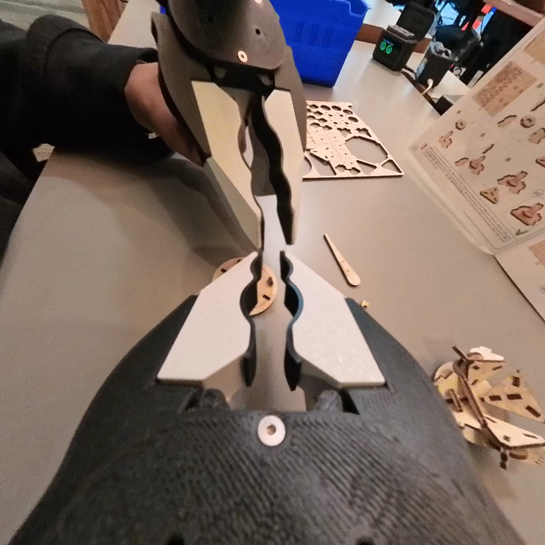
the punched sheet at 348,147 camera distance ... 0.323 meters
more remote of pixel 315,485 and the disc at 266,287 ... the disc at 266,287
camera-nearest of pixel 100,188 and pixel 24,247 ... pixel 24,247
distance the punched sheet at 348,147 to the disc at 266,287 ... 0.257 meters
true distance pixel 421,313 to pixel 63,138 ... 0.376 meters
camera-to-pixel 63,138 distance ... 0.223 meters
